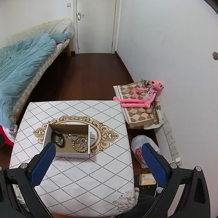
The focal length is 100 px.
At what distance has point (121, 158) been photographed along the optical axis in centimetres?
38.4

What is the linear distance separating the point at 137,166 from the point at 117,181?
1.644ft

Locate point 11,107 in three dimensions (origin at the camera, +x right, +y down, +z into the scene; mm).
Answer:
(-584, -18, 418)

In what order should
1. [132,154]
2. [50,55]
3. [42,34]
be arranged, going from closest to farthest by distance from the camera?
[132,154], [50,55], [42,34]

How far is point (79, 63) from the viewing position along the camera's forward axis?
1751 millimetres

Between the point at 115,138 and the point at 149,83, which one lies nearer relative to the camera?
the point at 115,138

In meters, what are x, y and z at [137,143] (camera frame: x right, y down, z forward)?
(0.232, 0.274, 0.773)

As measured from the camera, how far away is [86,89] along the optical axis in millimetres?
1280

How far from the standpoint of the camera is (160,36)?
25.21 inches

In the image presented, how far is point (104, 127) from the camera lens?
0.47 m

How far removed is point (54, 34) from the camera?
1.43 m

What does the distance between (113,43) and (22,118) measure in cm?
231.7

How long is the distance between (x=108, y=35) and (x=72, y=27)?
77.7 centimetres

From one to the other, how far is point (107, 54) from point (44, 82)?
1.56 m

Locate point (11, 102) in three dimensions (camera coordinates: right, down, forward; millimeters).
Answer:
(-583, -49, 414)

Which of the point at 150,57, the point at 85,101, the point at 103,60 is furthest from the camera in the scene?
the point at 103,60

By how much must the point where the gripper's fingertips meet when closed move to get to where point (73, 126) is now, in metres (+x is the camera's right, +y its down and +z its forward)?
(-0.128, 0.027, 0.263)

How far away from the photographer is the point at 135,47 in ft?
3.84

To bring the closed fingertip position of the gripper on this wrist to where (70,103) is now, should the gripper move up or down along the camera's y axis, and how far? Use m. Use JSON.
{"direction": "up", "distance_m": 0.072}

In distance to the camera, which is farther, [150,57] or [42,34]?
[42,34]

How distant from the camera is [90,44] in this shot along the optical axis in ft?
6.54

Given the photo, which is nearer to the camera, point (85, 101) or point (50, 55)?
point (85, 101)

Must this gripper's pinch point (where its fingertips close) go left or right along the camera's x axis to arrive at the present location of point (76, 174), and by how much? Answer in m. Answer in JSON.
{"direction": "left", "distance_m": 0.107}

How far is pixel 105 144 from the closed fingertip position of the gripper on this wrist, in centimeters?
31.0

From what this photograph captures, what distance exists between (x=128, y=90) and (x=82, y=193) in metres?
0.91

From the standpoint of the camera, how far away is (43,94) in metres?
1.15

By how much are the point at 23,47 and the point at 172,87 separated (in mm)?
2153
